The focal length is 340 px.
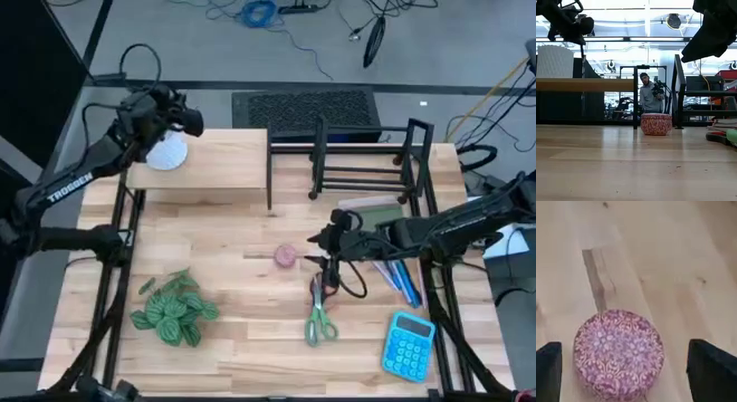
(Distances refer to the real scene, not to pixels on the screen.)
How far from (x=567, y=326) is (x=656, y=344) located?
83 mm

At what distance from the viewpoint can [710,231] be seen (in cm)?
35.6

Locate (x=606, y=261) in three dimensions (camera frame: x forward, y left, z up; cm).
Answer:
(32.0, 2.9, 3.8)

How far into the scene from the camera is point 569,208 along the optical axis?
0.352 meters

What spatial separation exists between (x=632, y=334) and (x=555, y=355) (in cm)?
14.8

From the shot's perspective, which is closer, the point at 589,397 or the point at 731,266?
the point at 589,397

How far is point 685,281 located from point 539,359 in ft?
0.801

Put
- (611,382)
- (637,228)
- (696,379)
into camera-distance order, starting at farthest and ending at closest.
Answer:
(637,228)
(611,382)
(696,379)

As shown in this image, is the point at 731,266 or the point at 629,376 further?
the point at 731,266

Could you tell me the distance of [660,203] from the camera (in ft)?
1.220

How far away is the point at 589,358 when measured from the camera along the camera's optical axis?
0.223 metres

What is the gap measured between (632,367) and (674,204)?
0.214 m

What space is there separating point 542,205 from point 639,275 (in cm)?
13.3

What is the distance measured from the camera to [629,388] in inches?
8.59

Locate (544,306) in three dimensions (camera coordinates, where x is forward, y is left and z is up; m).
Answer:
(0.286, 0.080, -0.004)

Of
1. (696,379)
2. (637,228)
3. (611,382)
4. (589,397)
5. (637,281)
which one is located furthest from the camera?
(637,228)

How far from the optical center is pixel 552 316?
0.282 meters

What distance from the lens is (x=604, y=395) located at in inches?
8.65

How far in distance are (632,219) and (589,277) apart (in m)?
0.088

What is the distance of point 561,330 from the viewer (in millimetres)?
276

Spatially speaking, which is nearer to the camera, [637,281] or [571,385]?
[571,385]

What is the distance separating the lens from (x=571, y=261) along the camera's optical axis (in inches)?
12.42

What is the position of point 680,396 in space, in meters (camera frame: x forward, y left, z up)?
(0.260, -0.031, -0.071)
